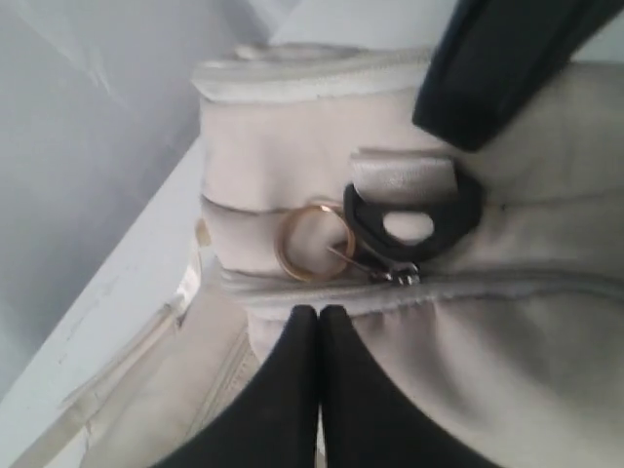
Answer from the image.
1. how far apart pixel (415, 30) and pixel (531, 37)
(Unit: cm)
They're about 37.7 cm apart.
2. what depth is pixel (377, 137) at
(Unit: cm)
It's 15.6 cm away.
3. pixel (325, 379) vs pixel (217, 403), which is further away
Pixel (217, 403) is the more distant one.
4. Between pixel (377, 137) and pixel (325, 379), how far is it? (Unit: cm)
It comes to 8.9 cm.
